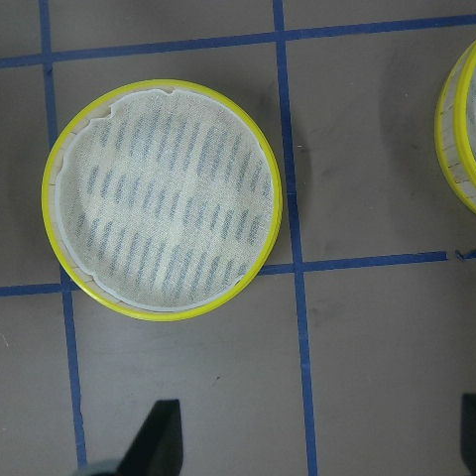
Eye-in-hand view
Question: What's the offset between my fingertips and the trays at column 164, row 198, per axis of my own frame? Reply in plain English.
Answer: 13 centimeters left, 7 centimeters up and 29 centimeters forward, relative to the hand.

